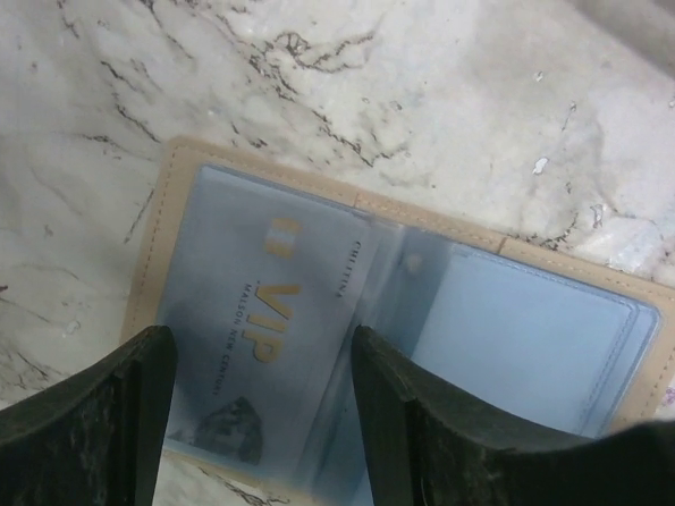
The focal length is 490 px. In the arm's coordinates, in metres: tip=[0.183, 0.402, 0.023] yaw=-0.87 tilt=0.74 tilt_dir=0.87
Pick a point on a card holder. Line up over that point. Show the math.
Card holder: pixel (287, 258)
Where the gripper would land: (266, 330)
Gap right in the picture ≈ 0.007 m
Gap up in the picture ≈ 0.024 m
Picture right, in the arm's axes = (cos(yaw), sin(yaw)) = (cos(-0.87), sin(-0.87)) = (0.645, -0.764)
Picture up, in the arm's axes = (-sin(yaw), cos(yaw)) = (0.764, 0.645)
Move = gap right × picture right + gap up × picture up = 0.007 × (0.645, -0.764) + 0.024 × (0.764, 0.645) = (0.023, 0.010) m
Target = tip + move = (0.183, 0.402) + (0.023, 0.010) = (0.206, 0.412) m
Distance to move = √(0.023² + 0.010²) = 0.025 m
Lined up before the move (within 0.02 m)? 0.025 ≥ 0.02, so no
